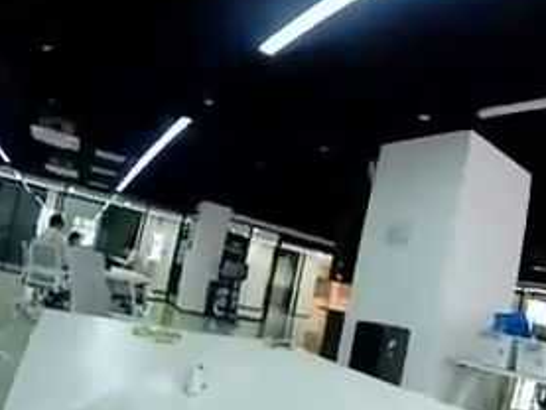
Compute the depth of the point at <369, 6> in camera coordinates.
Approx. 2.431 m.
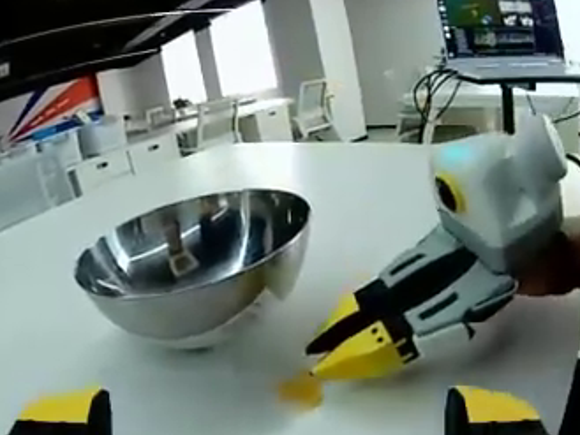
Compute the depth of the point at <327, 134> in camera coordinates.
Approx. 3.744 m.
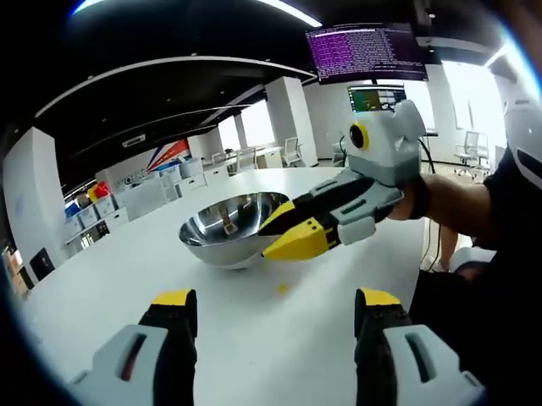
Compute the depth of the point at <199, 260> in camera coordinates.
Approx. 0.348 m.
